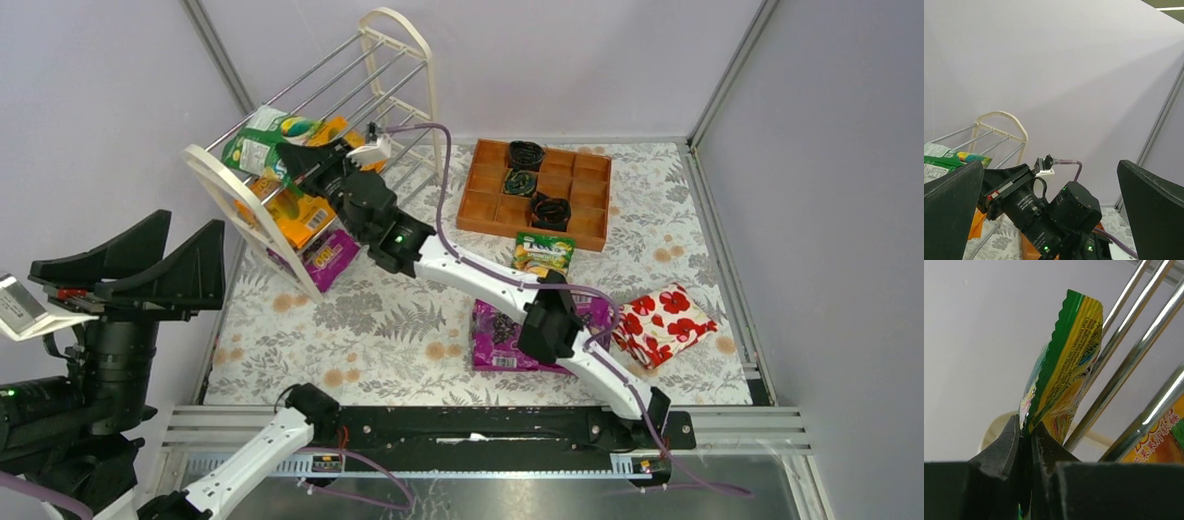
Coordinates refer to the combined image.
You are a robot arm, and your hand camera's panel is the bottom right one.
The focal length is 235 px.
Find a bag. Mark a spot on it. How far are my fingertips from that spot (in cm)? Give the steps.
Where the fingertips would meet: at (1026, 421), depth: about 14.9 cm
Bag: at (1066, 357), depth: about 11.1 cm
Forward = object depth - fingertip depth = 11.1 - 14.9 = -3.8 cm
Right of the fingertips: about 1.9 cm
Down from the fingertips: about -3.5 cm
Total distance = sqrt(forward^2 + right^2 + down^2) = sqrt((-3.8)^2 + 1.9^2 + (-3.5)^2) = 5.5 cm
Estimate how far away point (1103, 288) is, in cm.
47.9
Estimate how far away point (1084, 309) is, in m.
0.104
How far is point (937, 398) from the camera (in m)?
0.428
